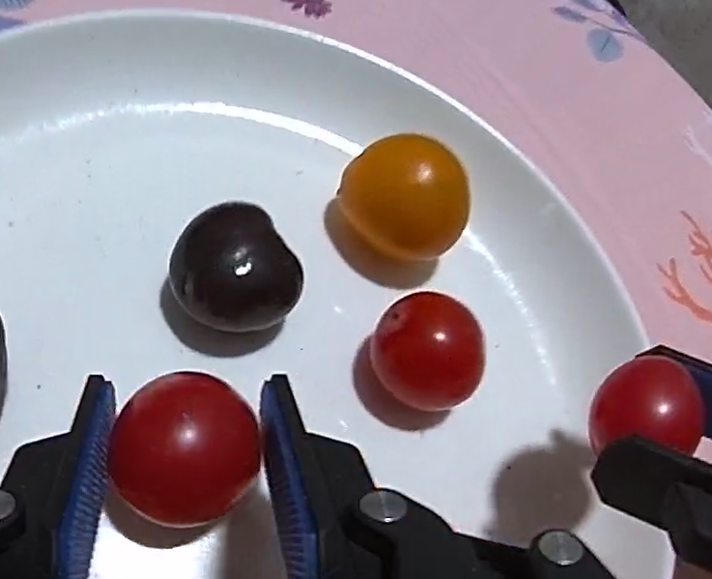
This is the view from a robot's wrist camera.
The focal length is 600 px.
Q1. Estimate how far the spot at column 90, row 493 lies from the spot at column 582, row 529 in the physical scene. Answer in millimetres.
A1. 136

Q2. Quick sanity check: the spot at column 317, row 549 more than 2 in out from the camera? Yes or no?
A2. Yes.

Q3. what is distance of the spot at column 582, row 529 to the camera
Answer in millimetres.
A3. 156

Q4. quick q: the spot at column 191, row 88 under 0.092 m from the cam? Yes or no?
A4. No.

